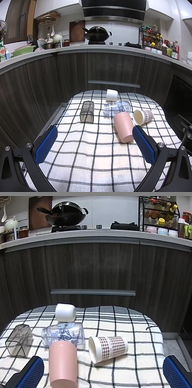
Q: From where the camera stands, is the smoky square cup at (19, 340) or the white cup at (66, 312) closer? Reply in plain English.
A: I'd say the smoky square cup.
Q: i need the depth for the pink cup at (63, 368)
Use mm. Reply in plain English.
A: The depth is 275 millimetres.
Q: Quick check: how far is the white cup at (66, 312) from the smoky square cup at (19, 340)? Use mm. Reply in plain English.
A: About 202 millimetres apart.
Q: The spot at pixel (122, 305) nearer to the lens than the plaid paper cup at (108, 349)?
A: nope
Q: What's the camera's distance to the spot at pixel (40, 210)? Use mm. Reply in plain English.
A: The spot at pixel (40, 210) sits about 812 millimetres away.
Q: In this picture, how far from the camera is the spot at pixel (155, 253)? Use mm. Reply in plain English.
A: Looks like 848 millimetres.
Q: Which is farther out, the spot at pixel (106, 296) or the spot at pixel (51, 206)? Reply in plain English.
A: That would be the spot at pixel (51, 206).
